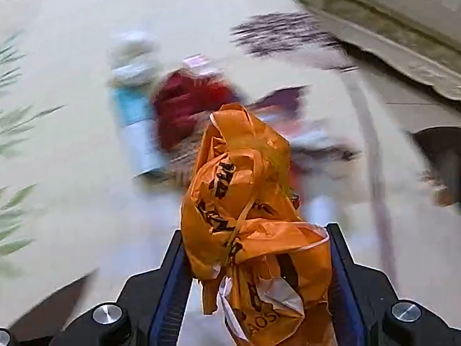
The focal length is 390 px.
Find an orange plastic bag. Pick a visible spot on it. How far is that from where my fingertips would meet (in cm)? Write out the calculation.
Where the fingertips would meet: pixel (254, 245), depth ≈ 13.1 cm
Orange plastic bag: pixel (258, 262), depth ≈ 9.3 cm
Forward = object depth - fingertip depth = 9.3 - 13.1 = -3.8 cm
Right of the fingertips ≈ 0.1 cm
Down from the fingertips ≈ -0.6 cm
Distance = √(forward² + right² + down²) = √((-3.8)² + 0.1² + (-0.6)²) = 3.8 cm
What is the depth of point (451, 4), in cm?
130.0
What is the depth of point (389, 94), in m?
1.537
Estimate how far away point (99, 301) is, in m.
0.158
